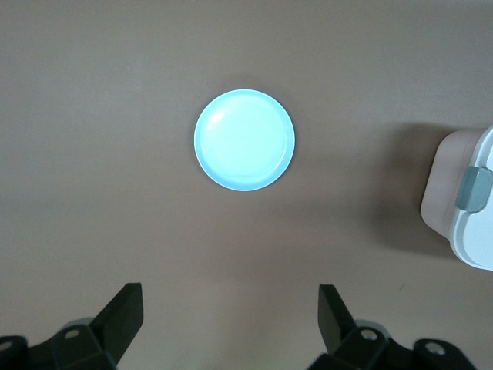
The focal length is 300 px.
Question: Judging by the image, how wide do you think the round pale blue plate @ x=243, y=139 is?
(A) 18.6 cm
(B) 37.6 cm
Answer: A

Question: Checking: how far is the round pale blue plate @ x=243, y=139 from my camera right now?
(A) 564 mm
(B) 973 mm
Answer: A

